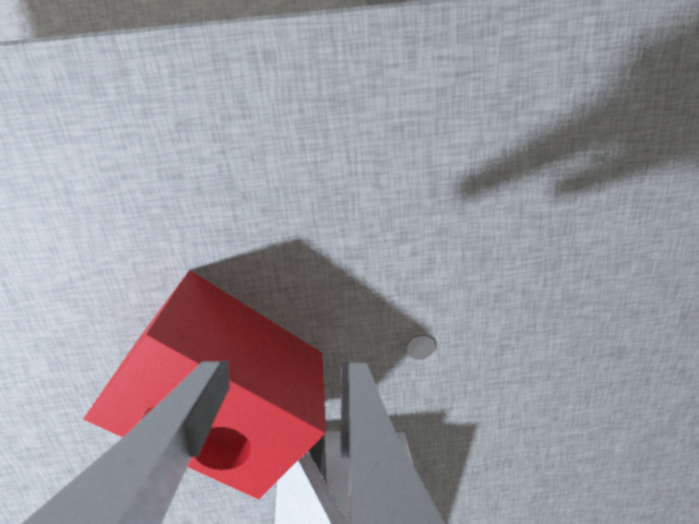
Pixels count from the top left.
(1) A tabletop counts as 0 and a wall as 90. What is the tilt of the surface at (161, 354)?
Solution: 0 deg
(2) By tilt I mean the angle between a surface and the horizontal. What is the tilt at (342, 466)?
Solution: 90 deg
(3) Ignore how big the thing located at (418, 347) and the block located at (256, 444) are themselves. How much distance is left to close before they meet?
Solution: 53 millimetres
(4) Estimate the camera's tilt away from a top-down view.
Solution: 23 deg
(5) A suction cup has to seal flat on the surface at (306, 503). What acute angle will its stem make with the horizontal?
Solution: 25 deg
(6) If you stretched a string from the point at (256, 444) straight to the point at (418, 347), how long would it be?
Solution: 114 millimetres
